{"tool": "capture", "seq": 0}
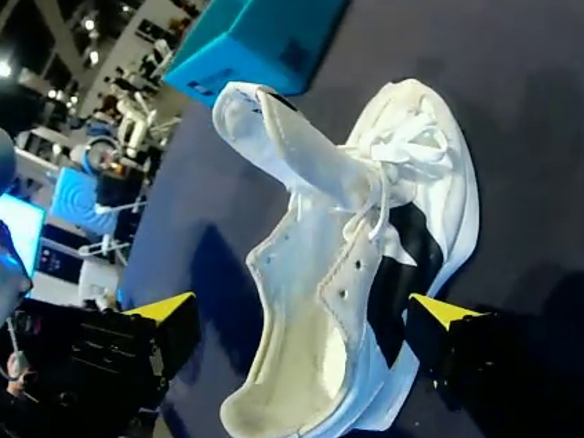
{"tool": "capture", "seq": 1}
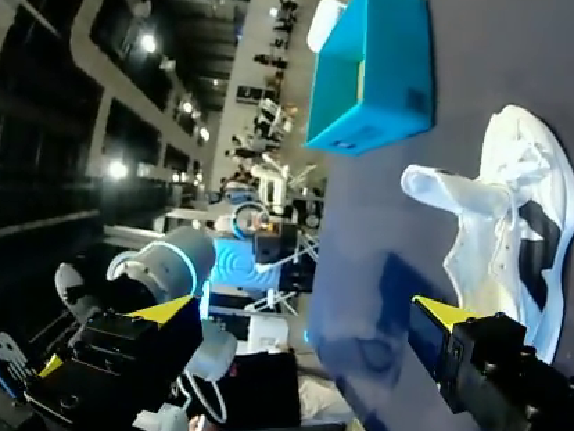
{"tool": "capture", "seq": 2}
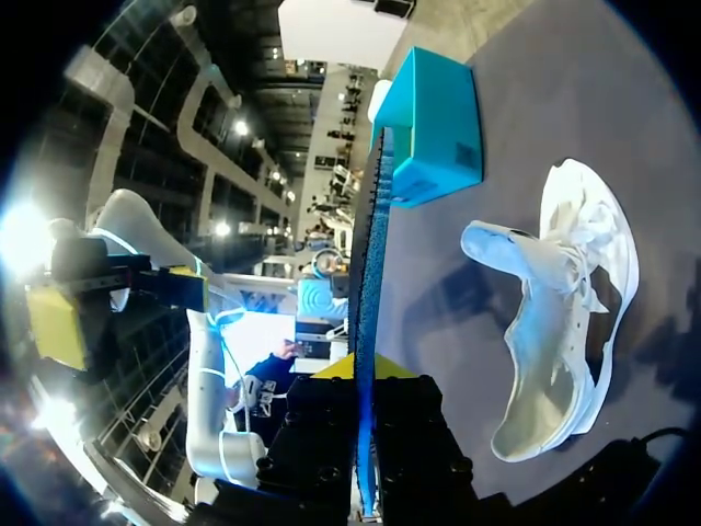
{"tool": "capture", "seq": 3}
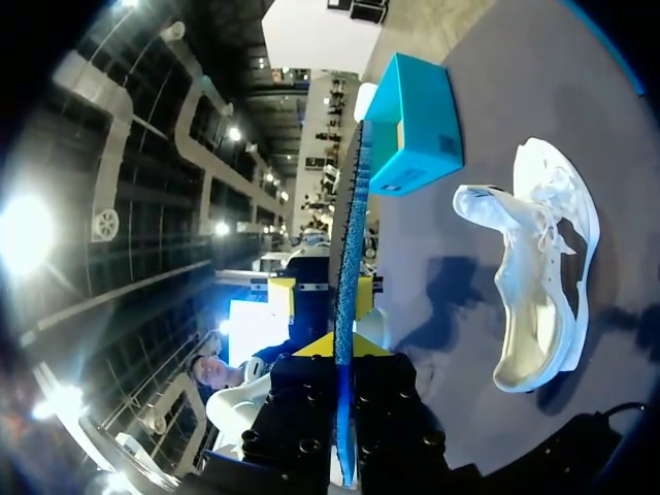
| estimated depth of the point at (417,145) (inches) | 14 |
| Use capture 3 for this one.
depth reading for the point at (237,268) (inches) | 264 |
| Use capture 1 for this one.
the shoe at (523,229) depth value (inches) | 7 |
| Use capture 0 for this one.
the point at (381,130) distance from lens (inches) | 7 |
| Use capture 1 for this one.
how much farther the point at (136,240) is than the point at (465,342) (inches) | 235 |
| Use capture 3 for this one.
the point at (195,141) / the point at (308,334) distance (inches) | 268 |
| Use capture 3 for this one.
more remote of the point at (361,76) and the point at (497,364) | point at (361,76) |
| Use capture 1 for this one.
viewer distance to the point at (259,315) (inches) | 169 |
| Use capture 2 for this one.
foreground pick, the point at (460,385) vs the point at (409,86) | point at (460,385) |
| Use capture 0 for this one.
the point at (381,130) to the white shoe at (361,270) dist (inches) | 3 |
